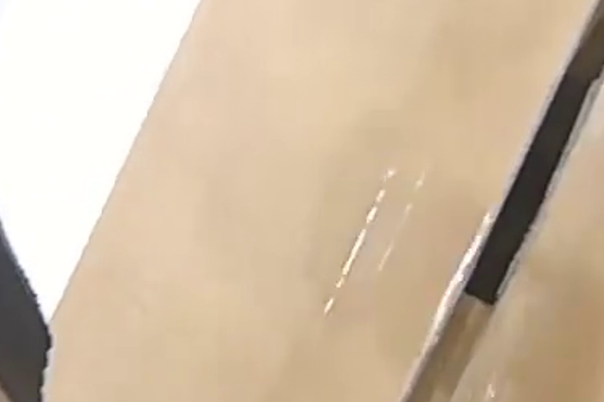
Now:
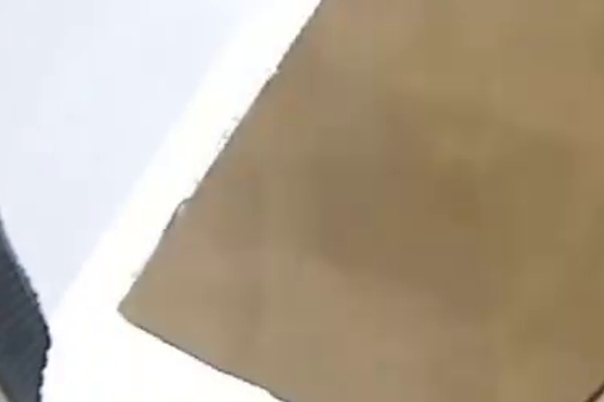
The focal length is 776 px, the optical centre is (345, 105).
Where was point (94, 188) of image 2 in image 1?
out of view
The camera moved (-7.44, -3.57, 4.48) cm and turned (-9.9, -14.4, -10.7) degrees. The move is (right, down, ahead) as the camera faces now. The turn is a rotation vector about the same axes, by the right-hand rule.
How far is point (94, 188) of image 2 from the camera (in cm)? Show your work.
Match in image 1: out of view, so can't triangulate
Depth ≈ 150.1 cm
